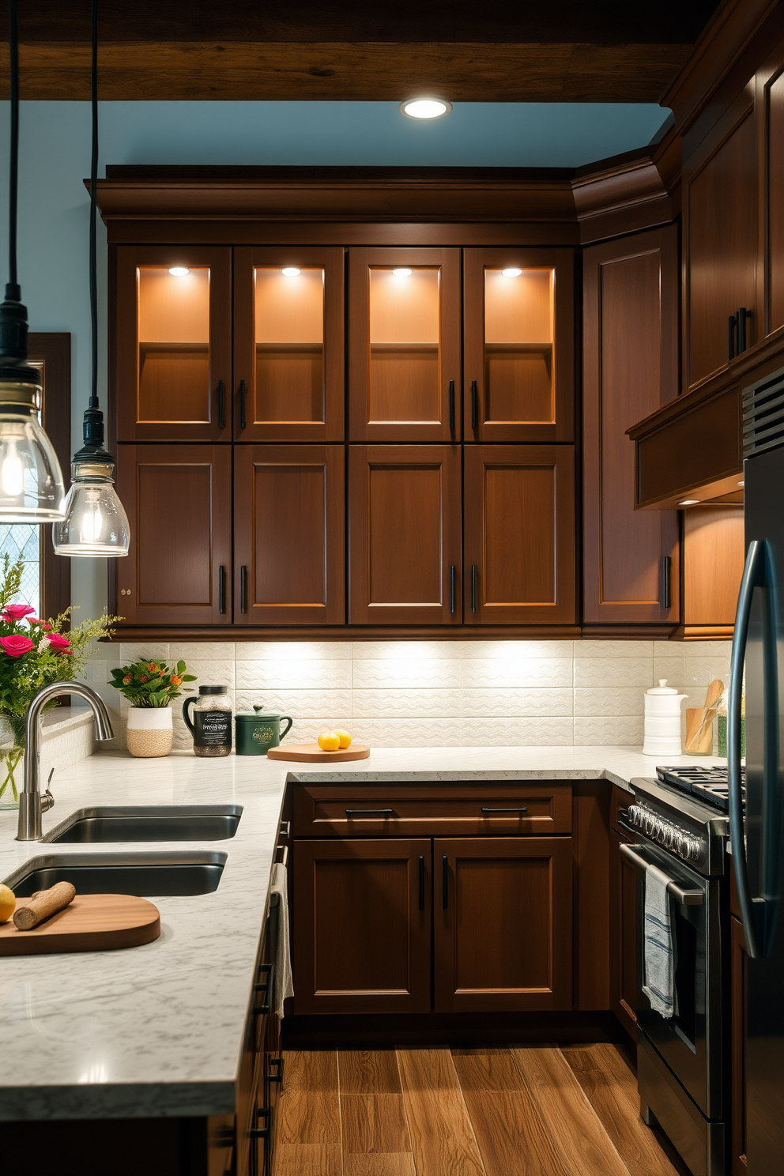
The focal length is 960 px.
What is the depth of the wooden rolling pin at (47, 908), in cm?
150.5
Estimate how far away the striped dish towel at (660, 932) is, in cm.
244.9
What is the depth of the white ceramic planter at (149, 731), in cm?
347.1
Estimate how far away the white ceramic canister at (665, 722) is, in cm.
345.1
